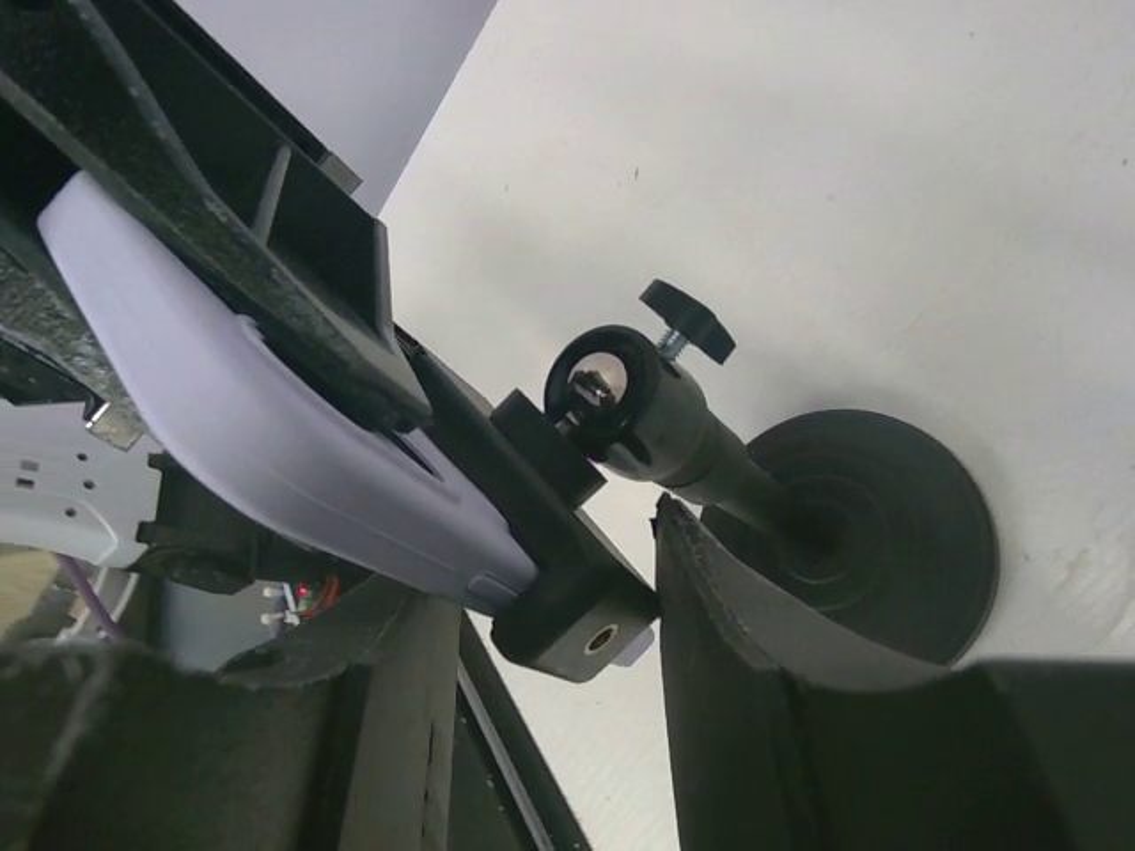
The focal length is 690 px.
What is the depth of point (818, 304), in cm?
31.6
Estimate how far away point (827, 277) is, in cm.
31.6
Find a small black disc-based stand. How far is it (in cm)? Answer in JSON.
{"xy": [900, 559], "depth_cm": 25.4}
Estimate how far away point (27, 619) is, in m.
0.814
